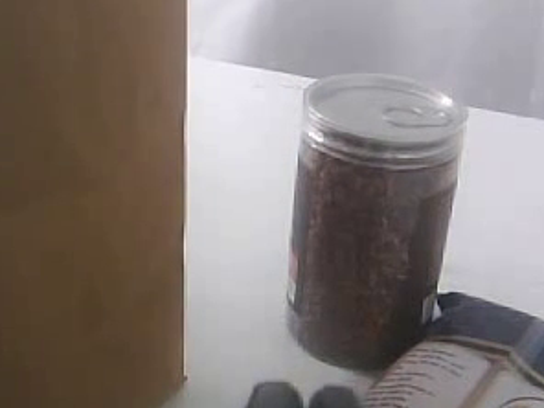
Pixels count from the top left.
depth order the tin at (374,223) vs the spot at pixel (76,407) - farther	the tin at (374,223)
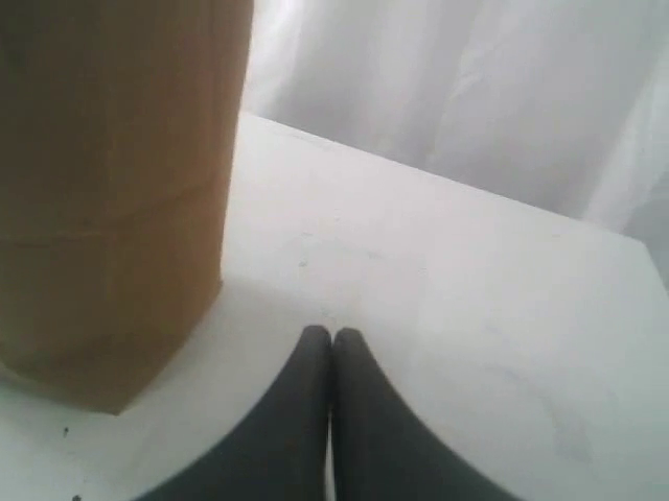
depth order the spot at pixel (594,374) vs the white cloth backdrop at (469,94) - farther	the white cloth backdrop at (469,94)
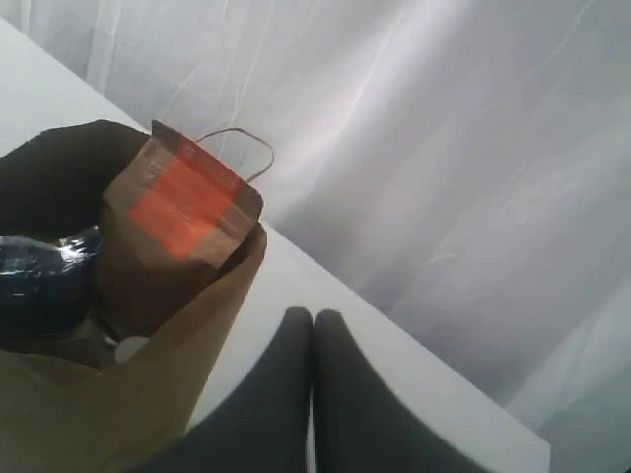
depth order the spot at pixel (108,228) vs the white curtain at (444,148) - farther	the white curtain at (444,148)
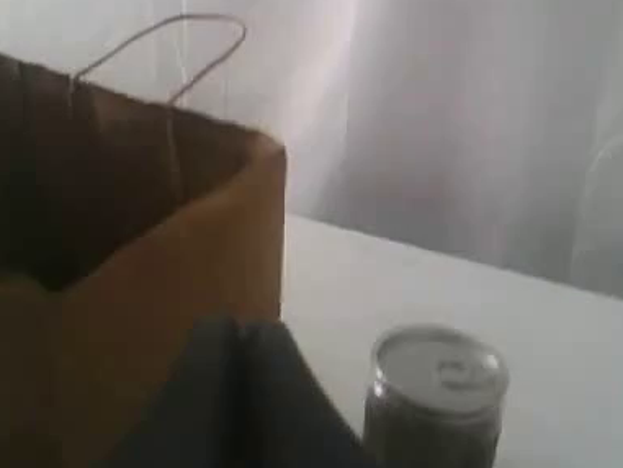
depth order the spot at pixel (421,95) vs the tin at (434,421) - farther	the spot at pixel (421,95)
